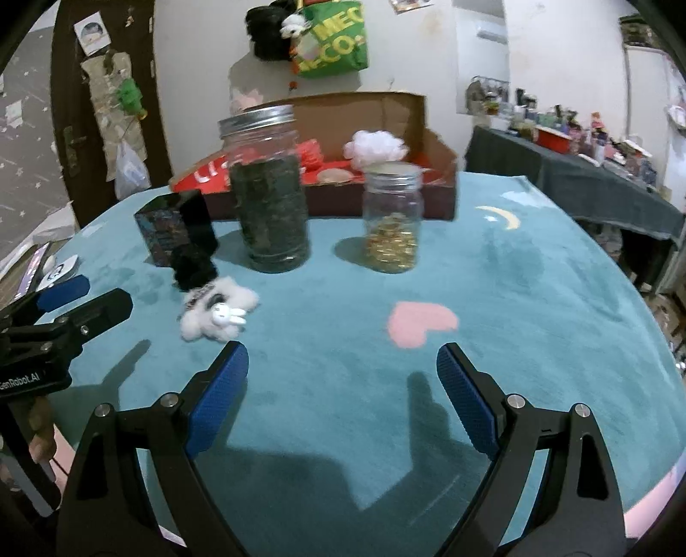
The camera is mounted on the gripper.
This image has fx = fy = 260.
| the surface at (387, 111) distance from lens | 16 inches |
| the dark jar near (268, 189) depth from viewpoint | 7 inches |
| distance from the surface at (266, 451) to the surface at (486, 283) | 7 inches |
| the surface at (401, 99) to the surface at (290, 307) depth separation | 9 inches |
| point-to-point distance the dark jar near (268, 189)–the surface at (401, 99) | 15 inches |
